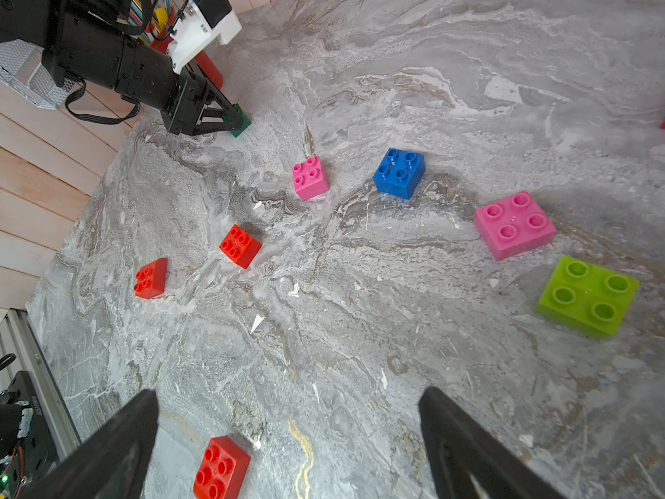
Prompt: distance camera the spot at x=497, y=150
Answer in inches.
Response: It's about 9.8 in away.

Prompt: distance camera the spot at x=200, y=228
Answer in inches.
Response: It's about 14.2 in away.

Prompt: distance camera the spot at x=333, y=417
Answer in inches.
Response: It's about 8.6 in away.

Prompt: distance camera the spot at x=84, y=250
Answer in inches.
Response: It's about 18.6 in away.

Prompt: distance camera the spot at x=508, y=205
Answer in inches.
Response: It's about 8.3 in away.

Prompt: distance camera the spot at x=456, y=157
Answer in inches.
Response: It's about 10.3 in away.

